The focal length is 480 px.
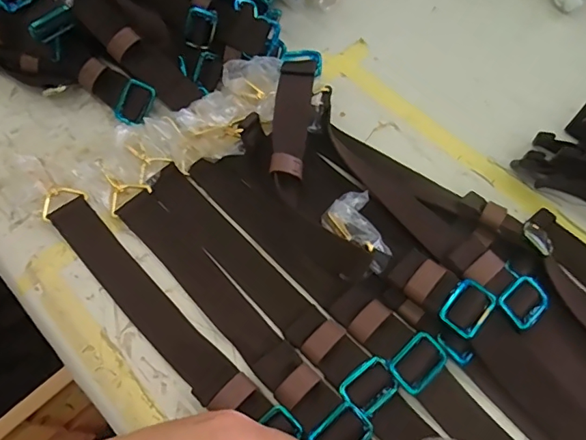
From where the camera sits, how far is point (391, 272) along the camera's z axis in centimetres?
39.6

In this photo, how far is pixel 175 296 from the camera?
413 mm

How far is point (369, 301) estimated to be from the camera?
1.302ft

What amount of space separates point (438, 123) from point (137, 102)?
315mm

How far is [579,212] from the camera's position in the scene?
44.8cm

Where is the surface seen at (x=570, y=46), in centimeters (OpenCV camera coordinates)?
(31.8, -19.8, 54.7)

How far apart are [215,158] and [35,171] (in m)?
0.16

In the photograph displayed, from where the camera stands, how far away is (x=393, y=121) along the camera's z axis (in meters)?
0.50

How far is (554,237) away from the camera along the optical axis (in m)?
0.43

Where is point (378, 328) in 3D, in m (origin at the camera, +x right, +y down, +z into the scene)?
(0.068, 0.087, 0.384)

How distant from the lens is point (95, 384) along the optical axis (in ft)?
1.21

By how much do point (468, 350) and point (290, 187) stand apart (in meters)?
0.20

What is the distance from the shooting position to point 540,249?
15.62 inches

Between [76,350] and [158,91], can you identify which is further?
[158,91]

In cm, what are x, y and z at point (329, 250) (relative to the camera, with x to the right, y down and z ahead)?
(3.2, 2.6, 41.4)

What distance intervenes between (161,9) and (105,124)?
0.431ft

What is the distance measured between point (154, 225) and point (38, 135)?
0.548 ft

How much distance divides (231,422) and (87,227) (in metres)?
0.27

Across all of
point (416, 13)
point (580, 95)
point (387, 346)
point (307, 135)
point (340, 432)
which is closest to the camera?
point (340, 432)

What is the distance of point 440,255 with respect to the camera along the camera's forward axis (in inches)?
15.88

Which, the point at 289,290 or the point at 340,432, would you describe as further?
the point at 289,290

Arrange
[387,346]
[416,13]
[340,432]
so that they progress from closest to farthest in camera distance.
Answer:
[340,432], [387,346], [416,13]

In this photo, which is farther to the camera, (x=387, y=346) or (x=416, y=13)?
(x=416, y=13)
